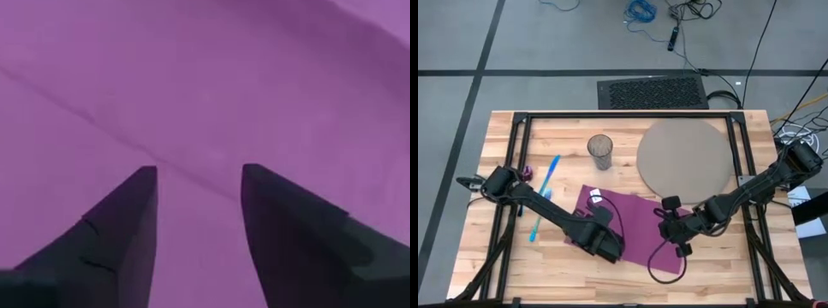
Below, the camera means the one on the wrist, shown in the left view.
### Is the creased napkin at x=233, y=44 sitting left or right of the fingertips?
right

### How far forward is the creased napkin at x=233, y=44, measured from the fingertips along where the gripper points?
~11.0 cm

